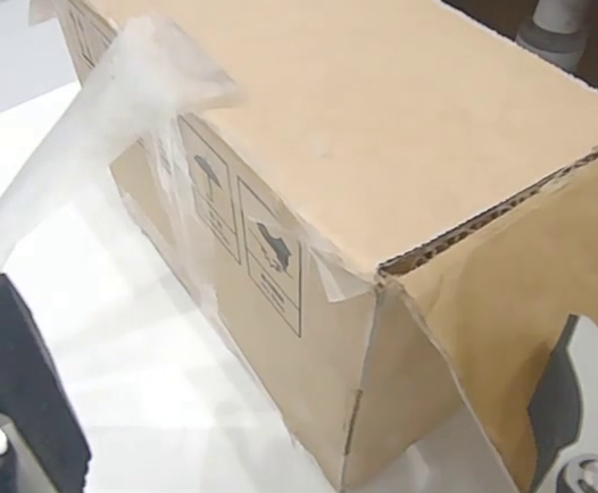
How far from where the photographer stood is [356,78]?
0.183 metres

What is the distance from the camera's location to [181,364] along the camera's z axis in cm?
29.2

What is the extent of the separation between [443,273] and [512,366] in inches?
1.03

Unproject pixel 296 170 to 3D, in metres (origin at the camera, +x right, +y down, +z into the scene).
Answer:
(-0.001, -0.021, 0.154)

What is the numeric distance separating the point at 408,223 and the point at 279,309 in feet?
0.217

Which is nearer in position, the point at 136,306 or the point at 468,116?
the point at 468,116

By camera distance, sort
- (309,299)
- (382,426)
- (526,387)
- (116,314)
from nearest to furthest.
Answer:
(526,387) < (309,299) < (382,426) < (116,314)

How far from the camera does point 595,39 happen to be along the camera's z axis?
32.6 cm

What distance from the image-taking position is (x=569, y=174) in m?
0.144

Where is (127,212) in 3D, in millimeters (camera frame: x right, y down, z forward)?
(-114, -23, 362)

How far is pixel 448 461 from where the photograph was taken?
25.6cm

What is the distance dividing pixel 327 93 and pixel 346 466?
142mm

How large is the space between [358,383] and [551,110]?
0.103 metres

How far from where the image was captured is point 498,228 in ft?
0.425

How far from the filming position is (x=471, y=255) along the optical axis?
0.410ft

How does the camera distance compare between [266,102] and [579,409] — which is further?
[266,102]

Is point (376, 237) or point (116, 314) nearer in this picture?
point (376, 237)

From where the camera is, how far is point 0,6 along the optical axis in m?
1.891

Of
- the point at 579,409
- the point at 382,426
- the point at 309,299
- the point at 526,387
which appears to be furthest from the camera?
the point at 382,426

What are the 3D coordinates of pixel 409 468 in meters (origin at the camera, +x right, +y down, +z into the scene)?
(0.054, 0.107, 0.254)

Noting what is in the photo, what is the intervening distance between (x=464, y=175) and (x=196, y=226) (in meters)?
0.118

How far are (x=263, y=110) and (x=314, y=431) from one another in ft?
0.432

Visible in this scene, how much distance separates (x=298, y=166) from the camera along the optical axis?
155mm
